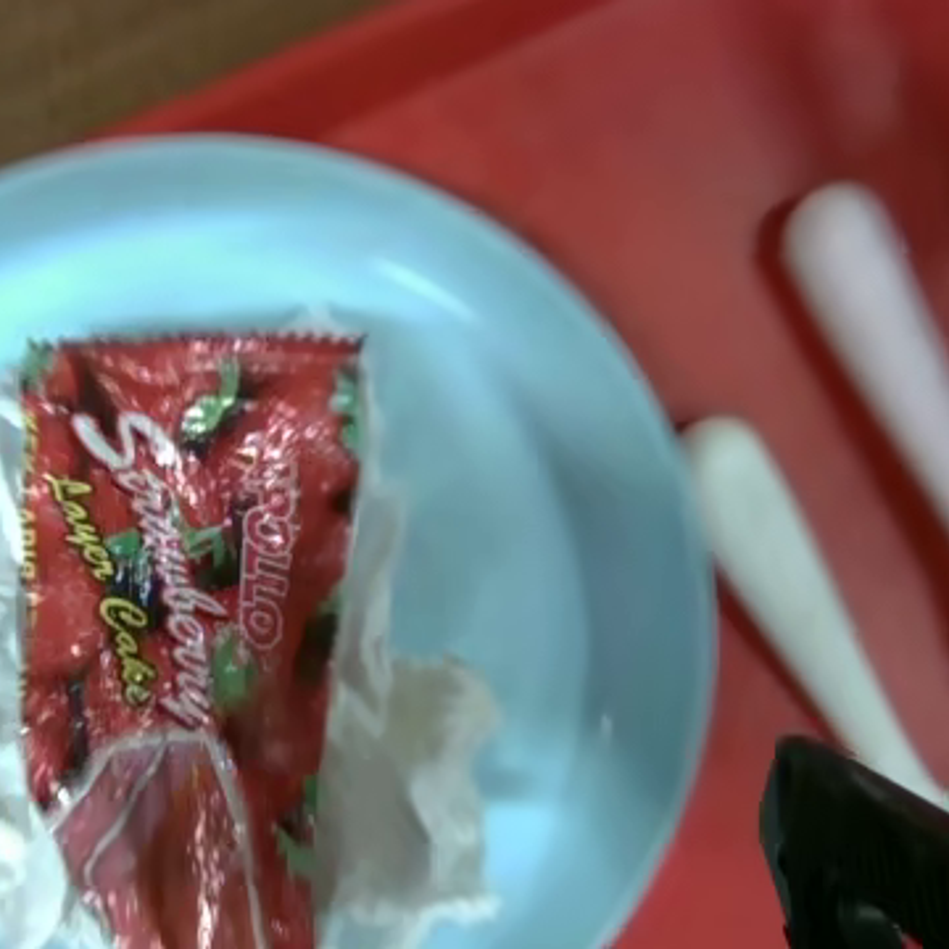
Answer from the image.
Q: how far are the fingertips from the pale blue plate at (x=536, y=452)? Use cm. 9.3 cm
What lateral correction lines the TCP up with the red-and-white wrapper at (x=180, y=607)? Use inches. left 1.1 in
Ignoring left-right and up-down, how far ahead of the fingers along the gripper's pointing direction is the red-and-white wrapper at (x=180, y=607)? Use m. 0.043 m
